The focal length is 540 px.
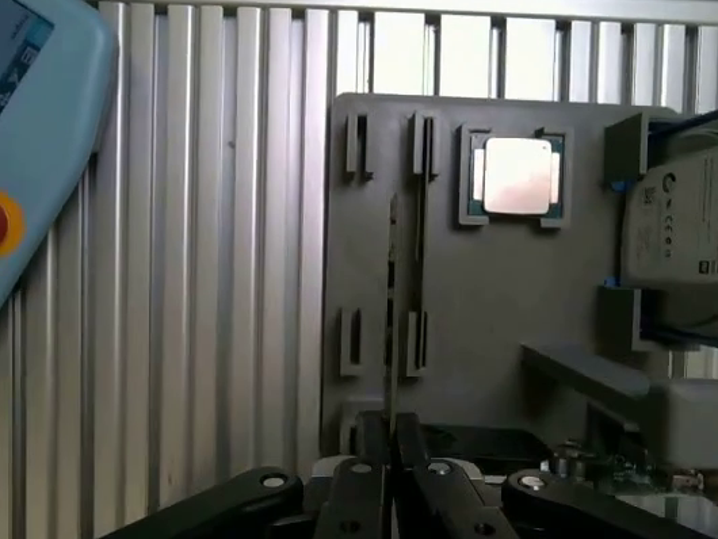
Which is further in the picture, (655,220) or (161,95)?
(161,95)

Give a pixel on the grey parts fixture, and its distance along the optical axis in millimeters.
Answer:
(480,283), 314 millimeters

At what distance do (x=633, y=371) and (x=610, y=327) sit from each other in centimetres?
8.0

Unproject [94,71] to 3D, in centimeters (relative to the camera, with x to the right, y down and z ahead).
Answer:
(-13.8, -10.4, 27.3)

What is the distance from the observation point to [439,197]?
0.31 metres

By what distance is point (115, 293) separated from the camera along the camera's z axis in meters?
0.31

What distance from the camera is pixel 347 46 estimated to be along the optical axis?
317 millimetres

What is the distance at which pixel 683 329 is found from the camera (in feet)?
0.86

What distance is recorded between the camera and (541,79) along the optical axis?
0.32m

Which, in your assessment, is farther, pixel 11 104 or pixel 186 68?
pixel 186 68

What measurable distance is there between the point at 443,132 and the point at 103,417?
0.855 feet

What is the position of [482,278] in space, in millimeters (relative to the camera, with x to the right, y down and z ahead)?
(72, 5, 315)

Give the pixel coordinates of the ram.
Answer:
[392,295]

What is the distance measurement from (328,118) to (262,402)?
174 millimetres

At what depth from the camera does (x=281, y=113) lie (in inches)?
12.40

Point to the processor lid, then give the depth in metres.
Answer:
[519, 178], 0.301 metres

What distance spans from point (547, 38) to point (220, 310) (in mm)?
256

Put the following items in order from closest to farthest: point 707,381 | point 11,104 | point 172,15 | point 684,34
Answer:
point 707,381
point 11,104
point 172,15
point 684,34

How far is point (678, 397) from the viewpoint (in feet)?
0.59

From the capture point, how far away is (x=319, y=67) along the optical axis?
1.037 ft
